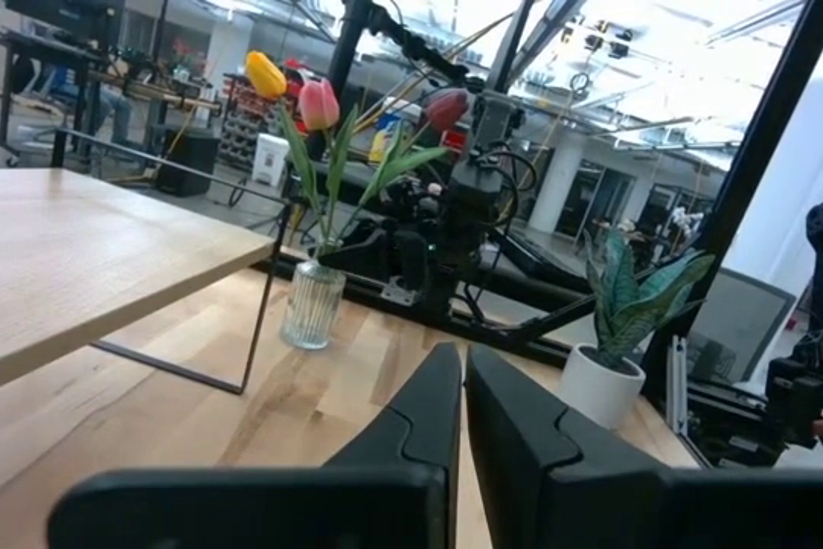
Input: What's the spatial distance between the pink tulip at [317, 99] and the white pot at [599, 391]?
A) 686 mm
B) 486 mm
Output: B
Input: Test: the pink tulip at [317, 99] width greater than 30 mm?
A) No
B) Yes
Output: B
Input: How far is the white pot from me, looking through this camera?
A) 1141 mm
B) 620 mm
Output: B
